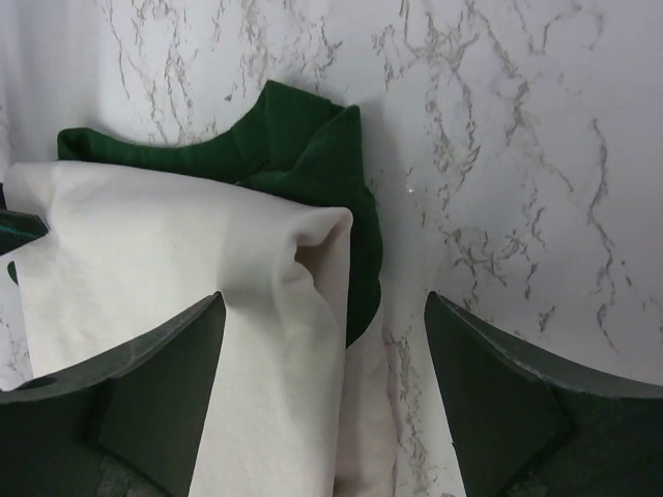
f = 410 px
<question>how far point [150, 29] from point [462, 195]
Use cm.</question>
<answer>17.7 centimeters</answer>
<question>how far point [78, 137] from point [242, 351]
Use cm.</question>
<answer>17.7 centimeters</answer>
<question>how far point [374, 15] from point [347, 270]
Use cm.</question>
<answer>9.2 centimeters</answer>
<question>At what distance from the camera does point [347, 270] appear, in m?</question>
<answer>0.144 meters</answer>
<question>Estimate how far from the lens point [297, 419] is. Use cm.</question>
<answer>14.5 centimeters</answer>
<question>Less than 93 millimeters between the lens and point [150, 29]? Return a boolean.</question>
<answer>false</answer>
